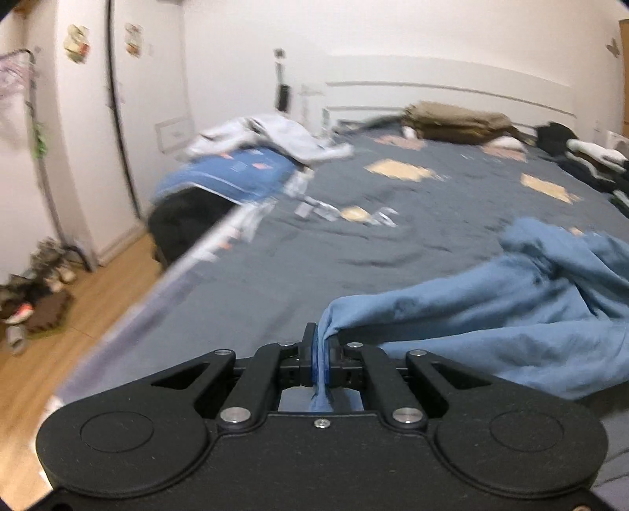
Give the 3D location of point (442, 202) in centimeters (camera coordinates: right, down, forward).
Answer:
(28.0, -13.3, 63.6)

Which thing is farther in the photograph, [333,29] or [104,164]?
[333,29]

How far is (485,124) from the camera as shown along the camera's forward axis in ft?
4.037

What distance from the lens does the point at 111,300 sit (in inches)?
43.41

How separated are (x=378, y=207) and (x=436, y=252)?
0.640ft

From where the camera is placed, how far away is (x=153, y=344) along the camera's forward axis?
0.306 meters

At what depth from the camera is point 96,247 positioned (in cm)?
126.8

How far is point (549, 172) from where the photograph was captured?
37.40 inches

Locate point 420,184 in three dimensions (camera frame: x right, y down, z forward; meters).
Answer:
(0.264, -0.202, 0.743)

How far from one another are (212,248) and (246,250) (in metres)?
0.074

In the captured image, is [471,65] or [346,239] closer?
[346,239]

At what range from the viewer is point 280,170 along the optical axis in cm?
85.2

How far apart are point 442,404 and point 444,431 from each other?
0.014 meters

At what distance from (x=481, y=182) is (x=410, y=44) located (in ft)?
3.893

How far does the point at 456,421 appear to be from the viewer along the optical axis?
55mm

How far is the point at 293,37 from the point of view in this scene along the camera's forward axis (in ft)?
4.847

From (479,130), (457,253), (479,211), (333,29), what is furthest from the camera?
(333,29)

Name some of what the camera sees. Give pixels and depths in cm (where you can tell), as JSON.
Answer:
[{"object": "bed", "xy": [315, 255], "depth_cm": 45.8}, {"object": "blue shirt", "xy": [510, 310]}, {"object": "wooden floor", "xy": [78, 334], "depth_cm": 90.8}]
